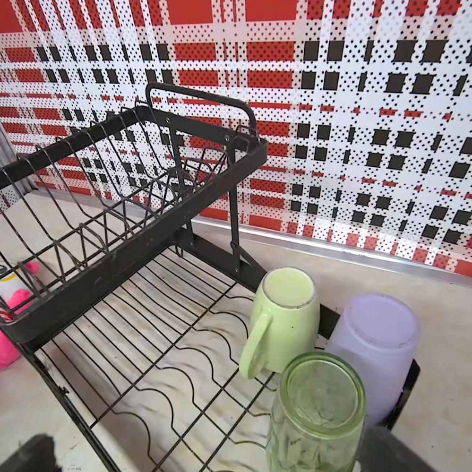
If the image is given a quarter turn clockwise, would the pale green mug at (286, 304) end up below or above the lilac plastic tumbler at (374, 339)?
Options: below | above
above
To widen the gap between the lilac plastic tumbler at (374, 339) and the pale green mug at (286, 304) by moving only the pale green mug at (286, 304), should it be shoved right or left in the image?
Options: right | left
left
